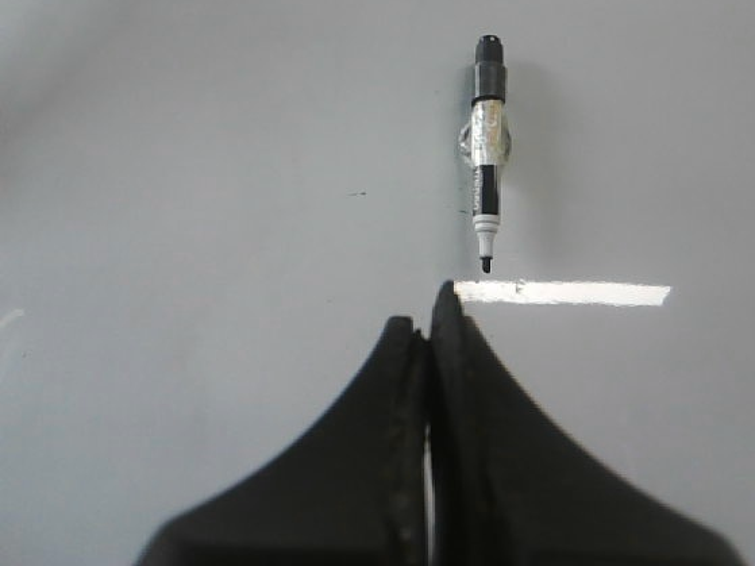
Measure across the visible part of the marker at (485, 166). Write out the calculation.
True size ≈ 13.3 cm
Edge pixels: (485, 35), (485, 272)
Apparent size = 272 − 35 = 237 px
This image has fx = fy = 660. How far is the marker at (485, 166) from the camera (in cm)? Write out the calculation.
Distance = focal length × true size ÷ apparent size = 660 × 13.3 ÷ 237 = 37.0 cm
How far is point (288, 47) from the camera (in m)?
0.396
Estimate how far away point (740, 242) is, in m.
0.378
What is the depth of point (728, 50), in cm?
40.1
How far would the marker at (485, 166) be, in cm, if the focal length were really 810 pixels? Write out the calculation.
Distance = focal length × true size ÷ apparent size = 810 × 13.3 ÷ 237 = 45.5 cm
